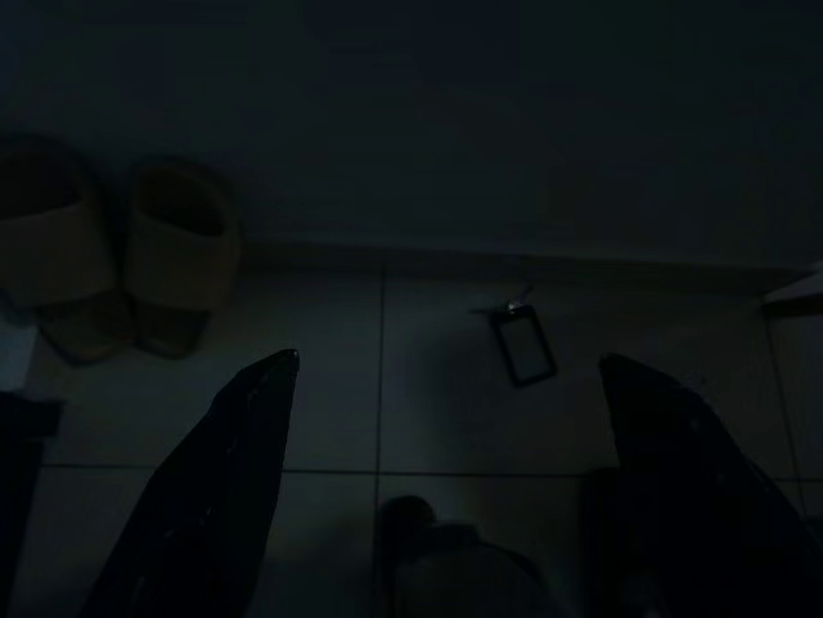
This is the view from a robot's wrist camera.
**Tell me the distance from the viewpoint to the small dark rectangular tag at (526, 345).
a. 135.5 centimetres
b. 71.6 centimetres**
b

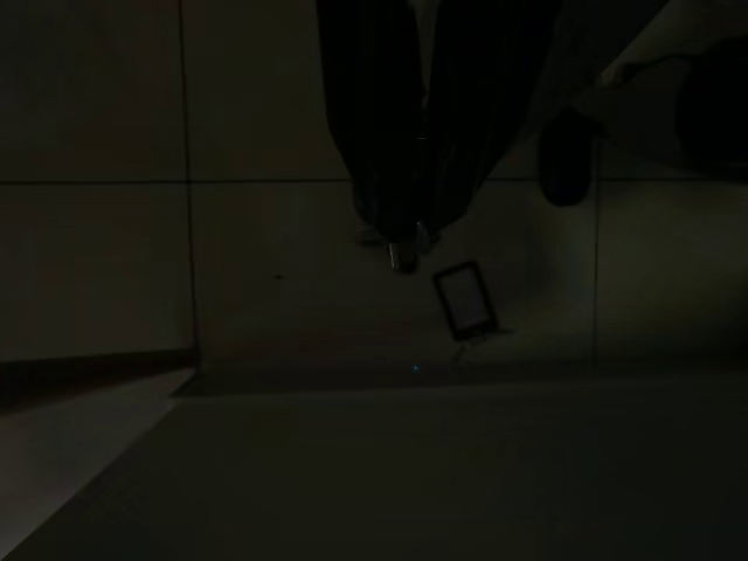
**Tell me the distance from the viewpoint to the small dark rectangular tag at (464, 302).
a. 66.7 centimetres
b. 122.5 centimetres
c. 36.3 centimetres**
a

